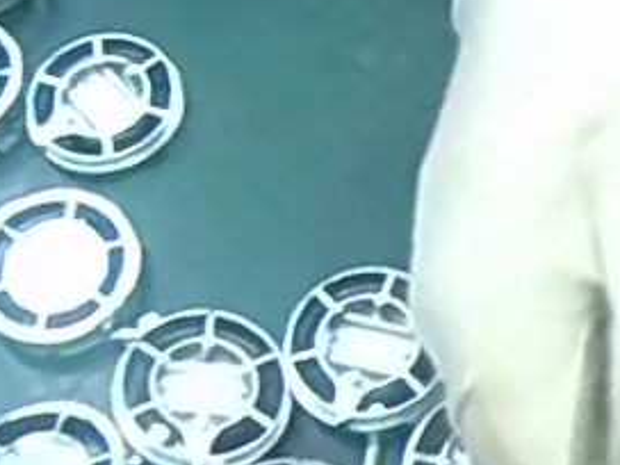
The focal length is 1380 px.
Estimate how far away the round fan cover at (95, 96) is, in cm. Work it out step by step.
Edge pixels: (25, 104), (186, 104)
Real size ≈ 4.2 cm
Apparent size = 186 - 25 = 161 px
Depth = focal length * real size / apparent size = 1380 * 4.2 / 161 = 36.0 cm
